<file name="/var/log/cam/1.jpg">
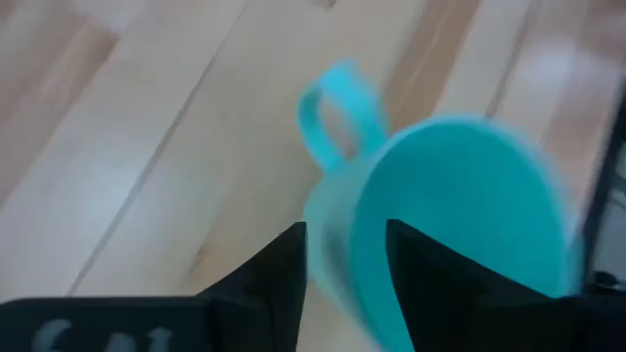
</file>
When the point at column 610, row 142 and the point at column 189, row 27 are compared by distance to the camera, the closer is the point at column 189, row 27.
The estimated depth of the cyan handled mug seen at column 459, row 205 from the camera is 138 mm.
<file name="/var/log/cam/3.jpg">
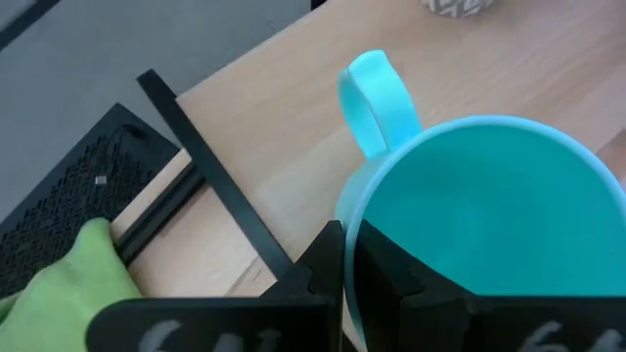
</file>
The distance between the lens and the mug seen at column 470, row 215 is 139 mm.
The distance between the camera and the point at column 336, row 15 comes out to 219 mm.
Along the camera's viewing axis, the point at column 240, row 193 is 160 mm out.
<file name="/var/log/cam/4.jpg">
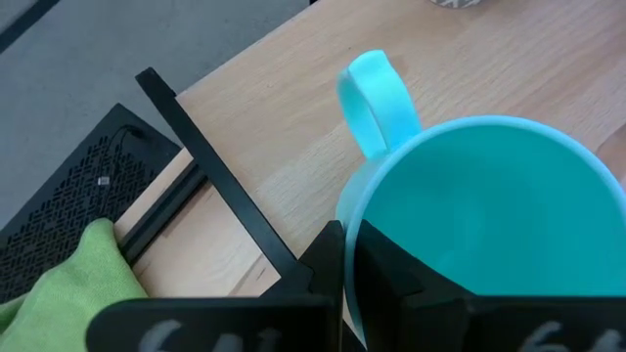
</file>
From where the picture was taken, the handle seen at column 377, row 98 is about 99 mm away.
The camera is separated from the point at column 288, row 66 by 207 mm.
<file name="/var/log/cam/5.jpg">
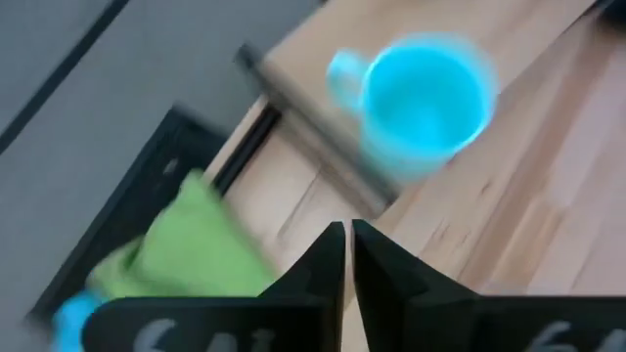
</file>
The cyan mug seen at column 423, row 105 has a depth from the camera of 263 mm.
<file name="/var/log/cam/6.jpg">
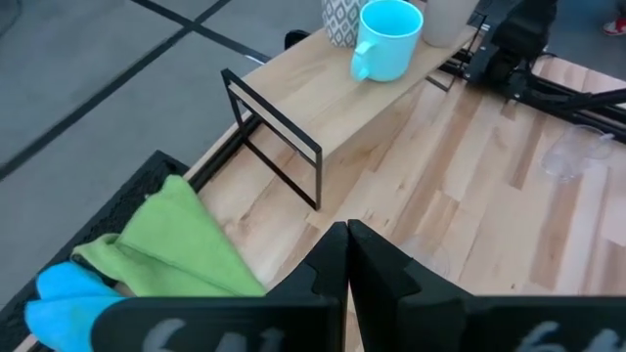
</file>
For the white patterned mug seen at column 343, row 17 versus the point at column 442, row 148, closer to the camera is the white patterned mug seen at column 343, row 17.
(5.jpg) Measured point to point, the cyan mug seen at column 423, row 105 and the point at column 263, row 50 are 1353 mm apart.
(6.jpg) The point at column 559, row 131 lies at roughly 644 mm from the camera.
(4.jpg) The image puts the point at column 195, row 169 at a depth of 326 mm.
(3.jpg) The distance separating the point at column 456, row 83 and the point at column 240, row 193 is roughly 159 mm.
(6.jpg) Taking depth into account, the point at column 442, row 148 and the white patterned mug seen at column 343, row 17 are 309 mm apart.
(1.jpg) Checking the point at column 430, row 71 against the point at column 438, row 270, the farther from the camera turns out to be the point at column 430, row 71.
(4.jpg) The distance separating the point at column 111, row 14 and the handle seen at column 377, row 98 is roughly 1693 mm.
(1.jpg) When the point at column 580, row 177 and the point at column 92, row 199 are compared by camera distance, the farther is the point at column 580, row 177.
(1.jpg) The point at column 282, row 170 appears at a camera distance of 178 mm.
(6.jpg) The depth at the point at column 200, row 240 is 508 mm.
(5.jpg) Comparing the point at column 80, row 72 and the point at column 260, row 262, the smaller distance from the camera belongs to the point at column 260, row 262.
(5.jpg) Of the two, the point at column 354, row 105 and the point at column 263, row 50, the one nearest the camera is the point at column 354, row 105.
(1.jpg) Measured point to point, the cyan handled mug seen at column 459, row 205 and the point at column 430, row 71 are 108 mm apart.
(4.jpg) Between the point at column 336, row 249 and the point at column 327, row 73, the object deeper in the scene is the point at column 327, row 73.
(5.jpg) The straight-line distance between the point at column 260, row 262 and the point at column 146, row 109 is 1333 mm.
